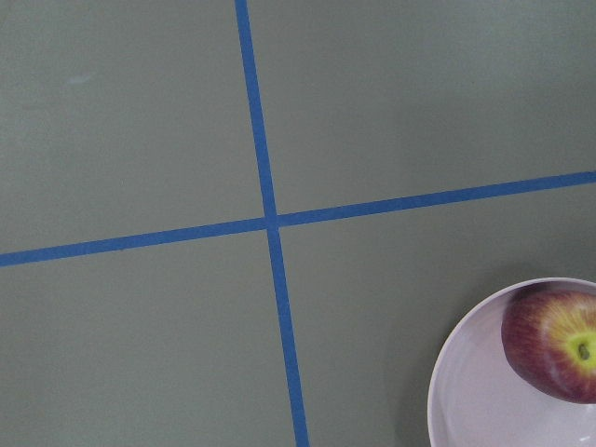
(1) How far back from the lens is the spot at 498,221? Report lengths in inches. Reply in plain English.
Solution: From the lens, the spot at 498,221 is about 13.9 in away.
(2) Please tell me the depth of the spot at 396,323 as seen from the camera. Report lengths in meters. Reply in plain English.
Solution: The depth of the spot at 396,323 is 0.347 m.
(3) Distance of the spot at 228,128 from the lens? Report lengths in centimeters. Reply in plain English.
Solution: Measured from the camera, the spot at 228,128 is 35.9 cm away.
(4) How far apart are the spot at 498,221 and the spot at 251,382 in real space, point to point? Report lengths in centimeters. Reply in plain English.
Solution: The Euclidean distance from the spot at 498,221 to the spot at 251,382 measures 23.8 cm.
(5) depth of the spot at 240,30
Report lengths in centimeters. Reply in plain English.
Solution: The spot at 240,30 lies at roughly 36.5 cm from the camera.
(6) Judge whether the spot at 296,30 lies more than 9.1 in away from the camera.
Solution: Yes
